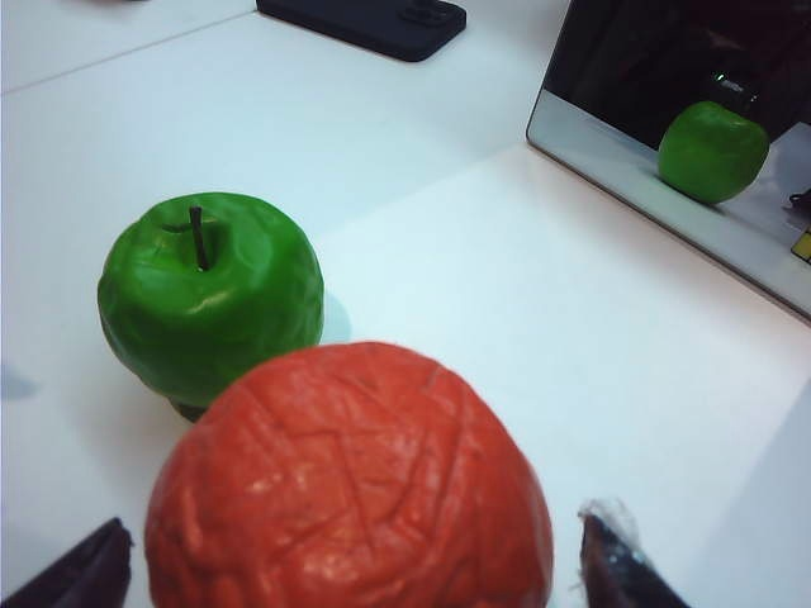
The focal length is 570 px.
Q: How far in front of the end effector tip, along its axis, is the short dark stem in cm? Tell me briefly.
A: Looks like 12.0 centimeters.
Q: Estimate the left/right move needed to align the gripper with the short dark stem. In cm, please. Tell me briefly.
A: Maybe 6.7 centimeters to the left.
